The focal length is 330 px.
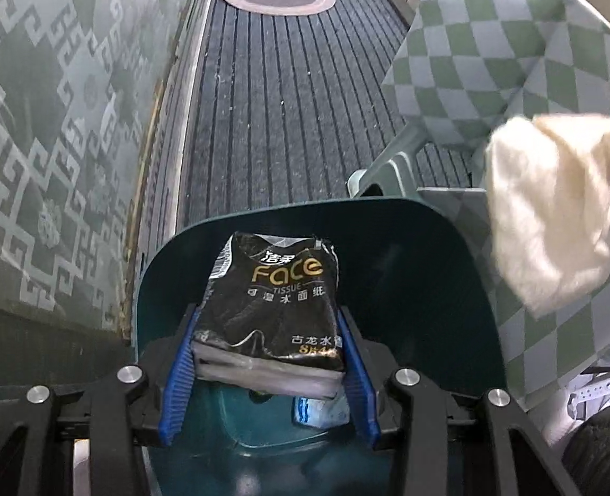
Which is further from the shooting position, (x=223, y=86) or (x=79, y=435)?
(x=223, y=86)

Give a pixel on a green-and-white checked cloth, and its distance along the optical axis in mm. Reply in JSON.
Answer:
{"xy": [482, 54], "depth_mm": 194}

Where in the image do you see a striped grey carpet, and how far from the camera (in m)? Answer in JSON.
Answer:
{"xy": [297, 90], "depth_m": 0.618}

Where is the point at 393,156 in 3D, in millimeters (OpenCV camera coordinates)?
(121, -120, 415)

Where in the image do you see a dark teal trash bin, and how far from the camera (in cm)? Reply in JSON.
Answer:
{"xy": [454, 281], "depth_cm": 22.9}

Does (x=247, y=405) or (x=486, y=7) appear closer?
(x=486, y=7)

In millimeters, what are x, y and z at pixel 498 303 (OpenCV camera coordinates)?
(148, 43, 214)

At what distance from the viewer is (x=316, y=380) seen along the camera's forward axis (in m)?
0.10

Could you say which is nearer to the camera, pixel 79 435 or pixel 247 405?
pixel 79 435

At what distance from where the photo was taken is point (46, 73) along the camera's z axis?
124 mm

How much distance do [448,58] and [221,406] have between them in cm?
46.7

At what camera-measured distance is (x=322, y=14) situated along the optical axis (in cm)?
75.7

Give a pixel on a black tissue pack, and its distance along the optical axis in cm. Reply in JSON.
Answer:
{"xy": [270, 297], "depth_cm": 11.7}

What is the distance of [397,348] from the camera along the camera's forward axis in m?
0.32

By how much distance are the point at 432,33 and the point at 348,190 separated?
0.34 meters

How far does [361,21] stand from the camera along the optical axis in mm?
779

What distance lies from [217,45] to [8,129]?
67.6cm

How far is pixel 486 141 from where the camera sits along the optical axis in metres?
0.26

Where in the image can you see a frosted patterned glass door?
(4, 90)

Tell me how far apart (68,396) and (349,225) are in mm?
199

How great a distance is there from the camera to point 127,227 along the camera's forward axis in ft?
0.98

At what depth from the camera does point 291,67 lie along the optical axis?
64.4 centimetres
